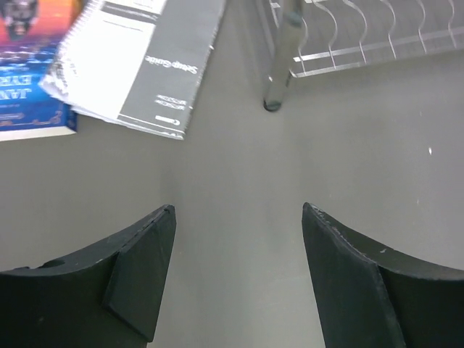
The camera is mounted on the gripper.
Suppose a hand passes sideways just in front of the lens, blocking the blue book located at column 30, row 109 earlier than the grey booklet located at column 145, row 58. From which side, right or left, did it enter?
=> Left
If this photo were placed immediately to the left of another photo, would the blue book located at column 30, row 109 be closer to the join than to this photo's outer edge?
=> No
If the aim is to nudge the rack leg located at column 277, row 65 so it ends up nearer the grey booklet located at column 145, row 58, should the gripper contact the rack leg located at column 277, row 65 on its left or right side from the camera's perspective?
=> Right
